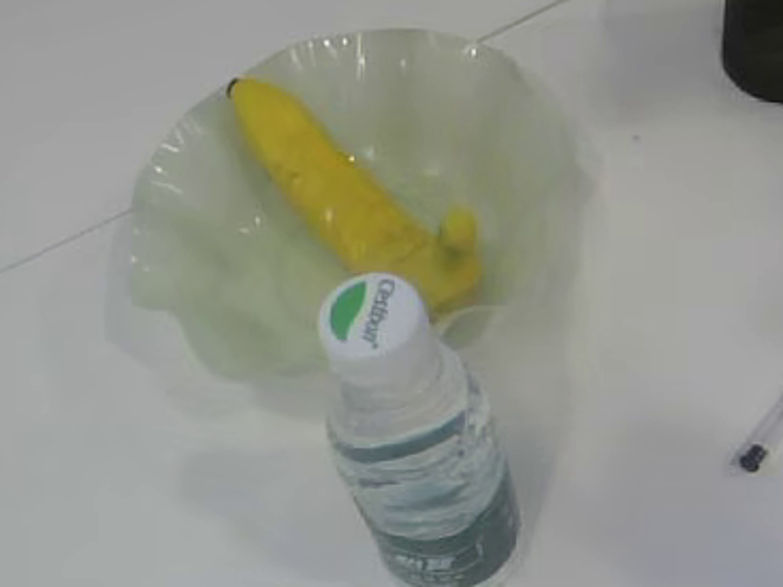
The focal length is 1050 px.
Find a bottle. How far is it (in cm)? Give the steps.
Location: (410, 417)
Edge pixels: (335, 460), (491, 416)
Span in pixels = sqrt((491 - 335)**2 + (460 - 416)**2) = 162 px
Actual span ~ 5.5 cm
Depth = focal length * actual span / span in pixels = 1050 * 5.5 / 162 = 35.6 cm
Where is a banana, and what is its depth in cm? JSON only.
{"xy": [333, 193], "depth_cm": 51.6}
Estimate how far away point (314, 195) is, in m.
0.522
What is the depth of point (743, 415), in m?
0.453
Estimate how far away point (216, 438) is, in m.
0.518
